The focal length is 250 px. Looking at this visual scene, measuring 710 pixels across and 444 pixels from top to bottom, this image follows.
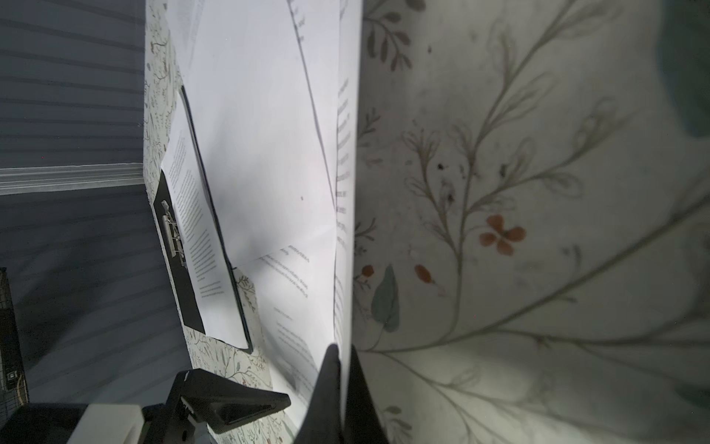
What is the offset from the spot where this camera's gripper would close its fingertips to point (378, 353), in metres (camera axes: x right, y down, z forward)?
(0.020, 0.016, 0.035)

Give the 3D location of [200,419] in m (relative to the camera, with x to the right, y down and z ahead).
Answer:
(-0.117, 0.157, 0.206)

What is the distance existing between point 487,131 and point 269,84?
0.128 metres

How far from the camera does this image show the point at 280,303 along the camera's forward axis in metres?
0.204

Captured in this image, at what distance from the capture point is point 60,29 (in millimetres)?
396

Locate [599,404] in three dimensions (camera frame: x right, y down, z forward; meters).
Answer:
(0.070, 0.048, 0.068)

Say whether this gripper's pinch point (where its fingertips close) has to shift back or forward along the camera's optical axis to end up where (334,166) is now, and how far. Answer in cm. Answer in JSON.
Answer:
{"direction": "forward", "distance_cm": 3.2}

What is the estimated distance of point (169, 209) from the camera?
475mm

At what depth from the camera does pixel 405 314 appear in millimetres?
112

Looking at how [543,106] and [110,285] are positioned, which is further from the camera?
[110,285]

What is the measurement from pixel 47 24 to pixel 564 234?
2.196 feet

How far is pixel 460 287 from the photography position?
0.298 feet

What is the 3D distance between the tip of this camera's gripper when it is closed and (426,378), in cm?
4.4

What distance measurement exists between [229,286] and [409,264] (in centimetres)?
24.8

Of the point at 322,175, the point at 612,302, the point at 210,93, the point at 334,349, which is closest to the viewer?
the point at 612,302

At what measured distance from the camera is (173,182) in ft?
1.366

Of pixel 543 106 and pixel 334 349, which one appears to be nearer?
pixel 543 106

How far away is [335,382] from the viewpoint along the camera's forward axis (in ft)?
0.237

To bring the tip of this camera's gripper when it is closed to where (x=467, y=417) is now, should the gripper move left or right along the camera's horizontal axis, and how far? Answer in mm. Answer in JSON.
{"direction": "right", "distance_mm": 50}

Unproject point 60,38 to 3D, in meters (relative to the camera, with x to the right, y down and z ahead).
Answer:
(-0.461, -0.274, 0.406)

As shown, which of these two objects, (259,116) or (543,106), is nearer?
(543,106)

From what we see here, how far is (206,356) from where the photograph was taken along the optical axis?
1.625 ft

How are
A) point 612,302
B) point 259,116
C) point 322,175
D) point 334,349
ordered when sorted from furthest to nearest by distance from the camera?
1. point 259,116
2. point 322,175
3. point 334,349
4. point 612,302

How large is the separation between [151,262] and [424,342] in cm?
88.2

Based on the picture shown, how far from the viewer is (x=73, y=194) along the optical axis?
0.687 m

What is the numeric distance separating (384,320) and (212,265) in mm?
282

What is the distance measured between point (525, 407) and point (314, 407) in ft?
0.232
